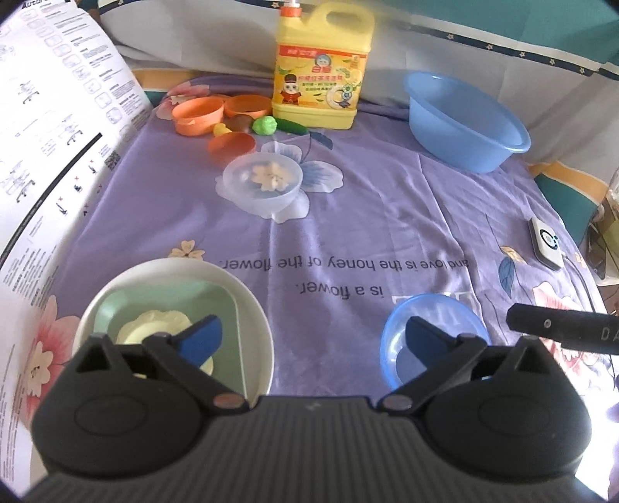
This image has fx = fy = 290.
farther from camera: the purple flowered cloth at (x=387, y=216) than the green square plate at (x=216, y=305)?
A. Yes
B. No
A. Yes
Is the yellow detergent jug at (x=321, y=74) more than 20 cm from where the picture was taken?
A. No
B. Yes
B. Yes
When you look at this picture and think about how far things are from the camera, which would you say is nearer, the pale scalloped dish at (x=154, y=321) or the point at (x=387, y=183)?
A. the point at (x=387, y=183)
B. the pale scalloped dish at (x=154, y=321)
B. the pale scalloped dish at (x=154, y=321)
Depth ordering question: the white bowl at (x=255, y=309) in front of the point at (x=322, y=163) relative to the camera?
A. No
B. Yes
B. Yes
